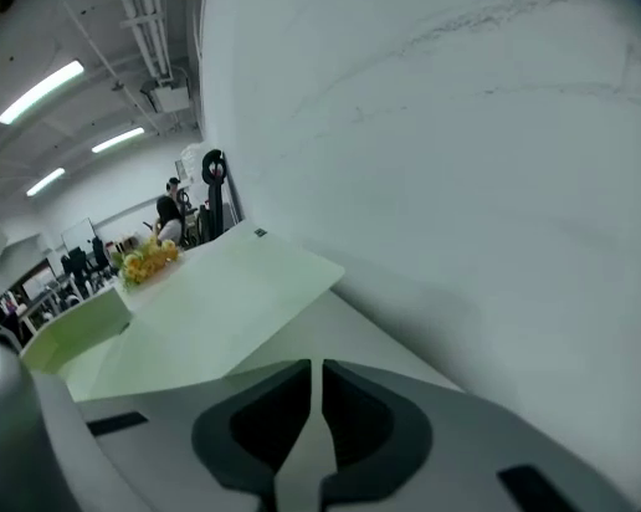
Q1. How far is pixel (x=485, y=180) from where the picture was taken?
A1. 0.067 meters

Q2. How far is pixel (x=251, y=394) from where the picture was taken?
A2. 0.064 meters

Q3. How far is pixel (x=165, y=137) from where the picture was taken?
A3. 3.778 meters

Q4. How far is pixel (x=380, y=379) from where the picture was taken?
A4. 0.076 meters

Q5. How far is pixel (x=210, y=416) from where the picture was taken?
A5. 0.047 meters

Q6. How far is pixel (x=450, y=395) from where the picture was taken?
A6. 0.055 meters

